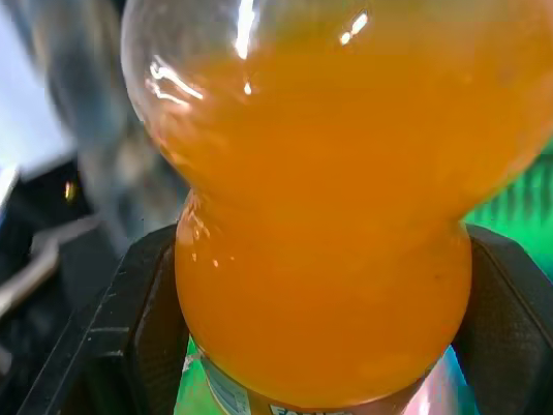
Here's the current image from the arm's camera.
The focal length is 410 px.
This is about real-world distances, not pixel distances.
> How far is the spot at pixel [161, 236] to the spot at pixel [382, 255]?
Measured point to point, the spot at pixel [161, 236] and the spot at pixel [382, 255] are 4.3 cm apart.
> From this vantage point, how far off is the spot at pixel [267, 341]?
The distance between the lens and the spot at pixel [267, 341] is 6.8 cm.
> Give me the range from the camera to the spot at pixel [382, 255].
Seen from the camera, the spot at pixel [382, 255] lies at a depth of 6.4 cm.
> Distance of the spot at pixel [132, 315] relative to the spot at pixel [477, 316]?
The Euclidean distance from the spot at pixel [477, 316] to the spot at pixel [132, 315] measures 6.2 cm.
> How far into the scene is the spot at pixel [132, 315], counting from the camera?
Measured from the camera, the spot at pixel [132, 315] is 6.4 cm away.
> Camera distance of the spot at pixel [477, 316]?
The spot at pixel [477, 316] sits 7.7 cm from the camera.
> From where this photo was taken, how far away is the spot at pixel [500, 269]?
The spot at pixel [500, 269] is at a depth of 7.1 cm.
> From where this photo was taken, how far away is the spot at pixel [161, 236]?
The distance between the lens and the spot at pixel [161, 236] is 8.0 cm.
